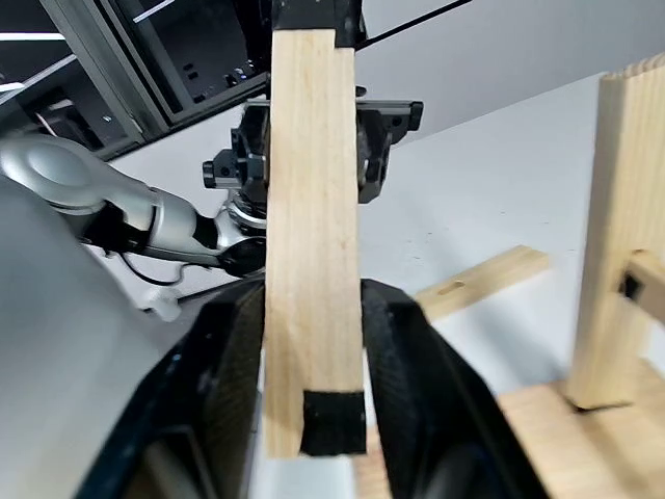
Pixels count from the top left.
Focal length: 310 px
### Estimate how far from the lens the point at 577,417 is. (in cm) Round it.
22

### Estimate how far from the lens the point at 185,248 is. (in cm) Round it.
35

### Estimate how far from the lens the point at 315,66 is. (in cm) Round it.
12

### Estimate how far from the lens the point at 265,183 is. (in cm) Round it.
11

